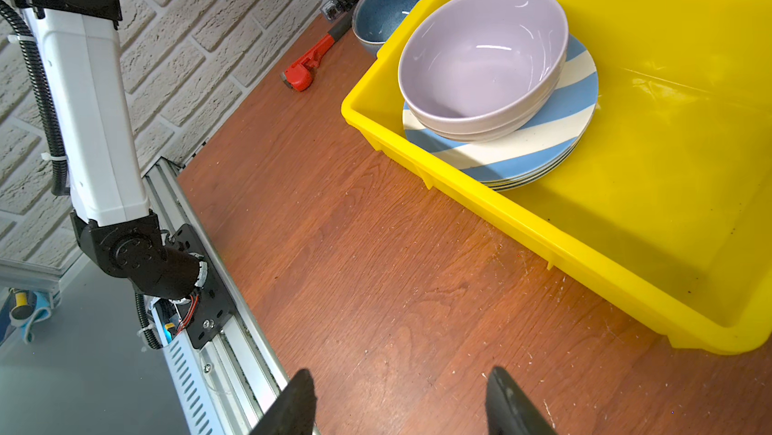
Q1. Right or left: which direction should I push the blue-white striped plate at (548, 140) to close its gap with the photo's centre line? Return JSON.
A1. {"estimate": "left"}

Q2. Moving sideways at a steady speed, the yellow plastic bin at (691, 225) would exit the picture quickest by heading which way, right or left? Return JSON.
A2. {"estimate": "right"}

